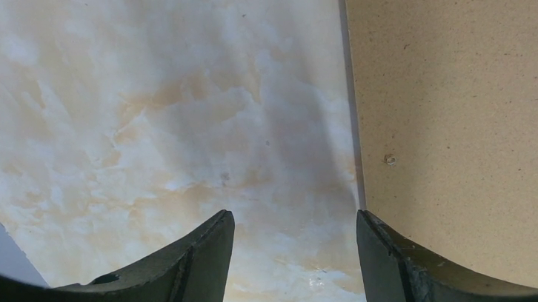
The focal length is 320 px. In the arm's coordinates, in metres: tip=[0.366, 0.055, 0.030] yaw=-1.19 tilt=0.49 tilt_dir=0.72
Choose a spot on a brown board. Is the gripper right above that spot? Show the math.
Brown board: at (477, 69)
Spot straight below the gripper: (299, 202)
Gap right in the picture ≈ 0.070 m
Gap up in the picture ≈ 0.067 m
Picture right, in the arm's axes = (cos(yaw), sin(yaw)) = (cos(-1.19), sin(-1.19)) = (0.372, -0.928)
Picture up, in the arm's axes = (-sin(yaw), cos(yaw)) = (0.928, 0.372)
Move = gap right × picture right + gap up × picture up = 0.070 × (0.372, -0.928) + 0.067 × (0.928, 0.372) = (0.088, -0.040) m
New position = tip + move = (0.366, 0.055) + (0.088, -0.040) = (0.454, 0.015) m
Length of the move = √(0.088² + (-0.040)²) = 0.097 m
Lined up (within 0.02 m)? 0.097 ≥ 0.02, so no
